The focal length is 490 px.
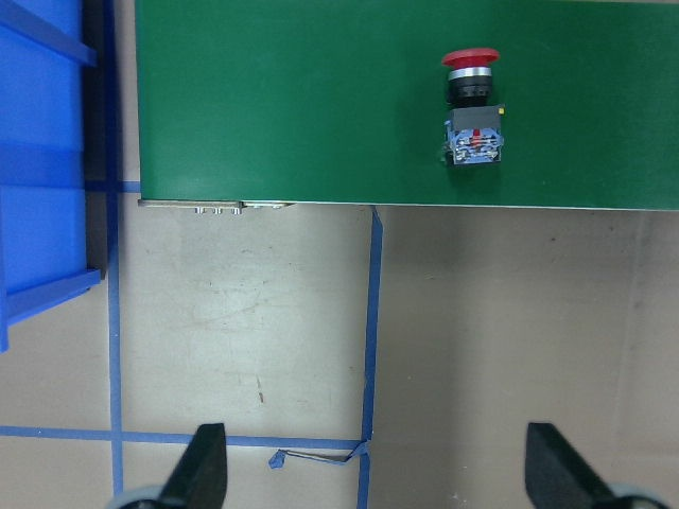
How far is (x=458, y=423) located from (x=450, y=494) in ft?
0.24

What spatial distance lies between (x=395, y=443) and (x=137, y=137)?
1.216ft

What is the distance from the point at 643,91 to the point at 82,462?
0.59m

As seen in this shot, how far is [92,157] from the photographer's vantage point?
17.23 inches

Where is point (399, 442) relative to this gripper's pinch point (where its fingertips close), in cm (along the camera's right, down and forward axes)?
(4.3, 12.2, 31.4)

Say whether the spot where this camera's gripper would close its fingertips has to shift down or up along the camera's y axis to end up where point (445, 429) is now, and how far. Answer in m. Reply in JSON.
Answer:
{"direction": "down", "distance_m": 0.109}

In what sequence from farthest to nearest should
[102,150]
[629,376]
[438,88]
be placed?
[629,376] → [102,150] → [438,88]

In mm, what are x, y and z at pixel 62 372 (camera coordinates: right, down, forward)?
(-266, 110, 466)

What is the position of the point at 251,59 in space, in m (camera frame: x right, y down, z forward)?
(-0.066, -0.143, 0.359)

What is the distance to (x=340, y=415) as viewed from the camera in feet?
1.54

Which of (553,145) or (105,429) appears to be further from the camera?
(105,429)

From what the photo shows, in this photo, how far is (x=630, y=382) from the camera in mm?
466

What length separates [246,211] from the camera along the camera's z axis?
0.45m

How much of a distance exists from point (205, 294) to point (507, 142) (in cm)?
29.1

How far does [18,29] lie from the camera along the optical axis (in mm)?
320

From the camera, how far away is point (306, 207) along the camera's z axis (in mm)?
444

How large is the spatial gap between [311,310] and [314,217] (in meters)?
0.09

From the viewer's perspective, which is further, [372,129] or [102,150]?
[102,150]

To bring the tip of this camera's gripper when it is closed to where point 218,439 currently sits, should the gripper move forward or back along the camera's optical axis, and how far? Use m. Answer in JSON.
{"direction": "back", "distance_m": 0.025}

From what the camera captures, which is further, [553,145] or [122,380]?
[122,380]

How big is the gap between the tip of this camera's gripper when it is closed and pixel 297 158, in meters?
0.25

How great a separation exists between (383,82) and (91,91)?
26.0cm

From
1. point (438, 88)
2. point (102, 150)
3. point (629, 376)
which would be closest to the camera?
point (438, 88)

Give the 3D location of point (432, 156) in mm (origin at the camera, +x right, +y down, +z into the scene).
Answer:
(67, -75, 367)

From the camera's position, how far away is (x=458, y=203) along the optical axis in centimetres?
37.1

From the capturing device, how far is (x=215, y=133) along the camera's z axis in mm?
366

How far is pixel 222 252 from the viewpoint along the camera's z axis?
17.73 inches
